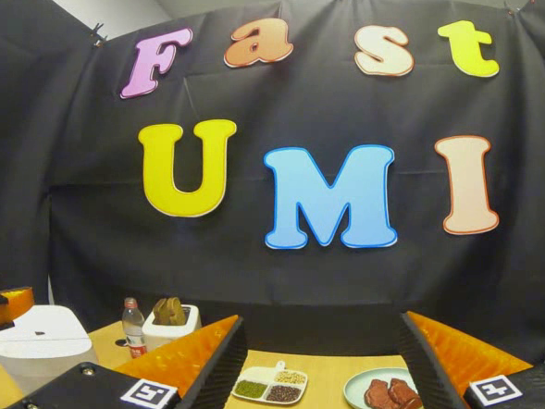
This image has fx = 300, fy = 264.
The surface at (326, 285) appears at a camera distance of 75.5 centimetres.
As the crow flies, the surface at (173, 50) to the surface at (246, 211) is 74.6 centimetres.
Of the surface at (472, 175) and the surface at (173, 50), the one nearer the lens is the surface at (472, 175).
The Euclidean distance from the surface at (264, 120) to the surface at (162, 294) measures 68.6 centimetres.
